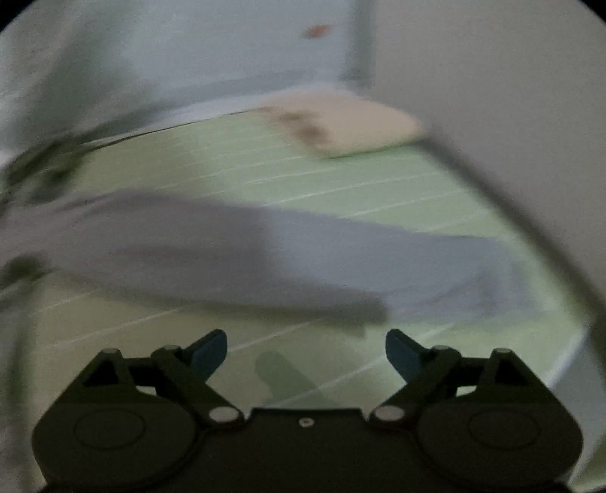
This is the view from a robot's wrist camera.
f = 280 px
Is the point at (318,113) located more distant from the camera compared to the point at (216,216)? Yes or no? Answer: Yes
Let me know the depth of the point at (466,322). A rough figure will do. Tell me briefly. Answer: 0.17 m, roughly.
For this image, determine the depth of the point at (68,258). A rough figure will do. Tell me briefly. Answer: About 0.20 m.
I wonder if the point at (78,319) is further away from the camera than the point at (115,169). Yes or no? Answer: No
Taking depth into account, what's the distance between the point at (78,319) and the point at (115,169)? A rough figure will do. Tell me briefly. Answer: Roughly 0.27 m.
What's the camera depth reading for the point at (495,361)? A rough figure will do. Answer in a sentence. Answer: I'd estimate 0.07 m.
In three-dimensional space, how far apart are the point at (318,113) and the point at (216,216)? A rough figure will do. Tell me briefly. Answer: Looks like 0.19 m.
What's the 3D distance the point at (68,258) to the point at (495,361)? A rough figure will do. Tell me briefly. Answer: Roughly 0.33 m in a straight line.
